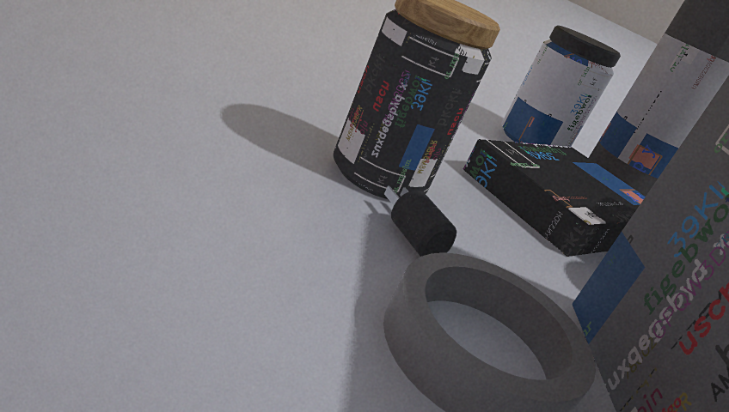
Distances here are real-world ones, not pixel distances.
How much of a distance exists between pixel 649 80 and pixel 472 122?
0.175 metres

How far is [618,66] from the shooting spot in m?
1.641

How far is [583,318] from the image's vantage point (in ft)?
1.147

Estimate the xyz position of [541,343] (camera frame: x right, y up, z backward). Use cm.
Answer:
(9.2, -7.2, -30.5)

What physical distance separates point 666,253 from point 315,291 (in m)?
0.177

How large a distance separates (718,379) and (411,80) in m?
0.221

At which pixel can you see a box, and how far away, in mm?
(556, 192), 445 mm

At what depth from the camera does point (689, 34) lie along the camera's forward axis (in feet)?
1.686

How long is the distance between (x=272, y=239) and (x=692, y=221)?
210 mm

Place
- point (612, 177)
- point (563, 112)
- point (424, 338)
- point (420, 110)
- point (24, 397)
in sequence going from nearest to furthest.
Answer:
1. point (24, 397)
2. point (424, 338)
3. point (420, 110)
4. point (612, 177)
5. point (563, 112)

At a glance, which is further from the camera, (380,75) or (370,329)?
(380,75)

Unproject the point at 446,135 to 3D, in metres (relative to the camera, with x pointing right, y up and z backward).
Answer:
(0.053, 0.046, -0.383)

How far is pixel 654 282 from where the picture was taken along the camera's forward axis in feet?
0.975

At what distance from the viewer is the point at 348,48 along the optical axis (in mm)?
714

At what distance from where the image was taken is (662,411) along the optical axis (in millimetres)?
260

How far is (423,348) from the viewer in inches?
9.85

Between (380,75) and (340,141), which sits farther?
(340,141)

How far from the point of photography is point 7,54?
380 mm
